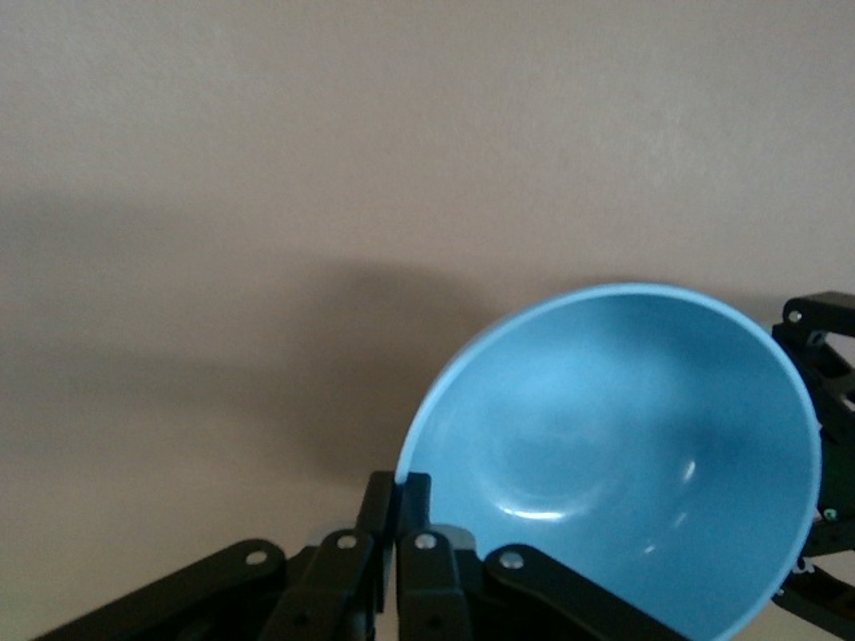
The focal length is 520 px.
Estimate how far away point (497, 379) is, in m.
0.199
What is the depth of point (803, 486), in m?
0.170
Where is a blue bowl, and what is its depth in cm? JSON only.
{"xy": [624, 430], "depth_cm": 21.0}
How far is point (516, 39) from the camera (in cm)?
25.5
